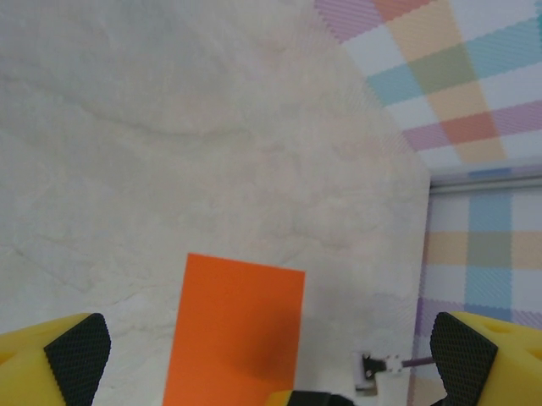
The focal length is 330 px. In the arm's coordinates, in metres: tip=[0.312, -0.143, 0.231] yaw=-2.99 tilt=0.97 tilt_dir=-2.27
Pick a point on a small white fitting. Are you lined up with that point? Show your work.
Small white fitting: pixel (391, 364)
Going straight down, the gripper lands at: (44, 278)
Gap right in the picture: about 0.302 m
Gap up in the picture: about -0.109 m
Picture right, in the arm's axes = (cos(yaw), sin(yaw)) = (cos(-2.99), sin(-2.99)) = (-0.989, -0.151)
Picture up, in the arm's axes = (-sin(yaw), cos(yaw)) = (0.151, -0.989)
Move = gap right * picture right + gap up * picture up = 0.302 * (-0.989, -0.151) + (-0.109) * (0.151, -0.989) = (-0.315, 0.062) m
Goal = tip + move = (0.312, -0.143) + (-0.315, 0.062) = (-0.003, -0.081) m
Distance to move = sqrt((-0.315)^2 + 0.062^2) = 0.321 m
Lined up (within 0.02 m)? 0.321 >= 0.02, so no
